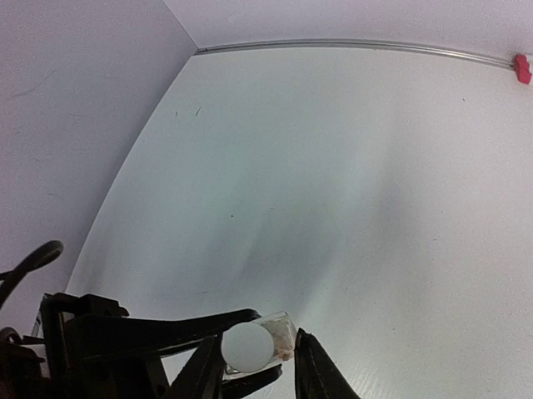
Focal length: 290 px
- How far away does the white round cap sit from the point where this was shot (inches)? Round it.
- 4 inches
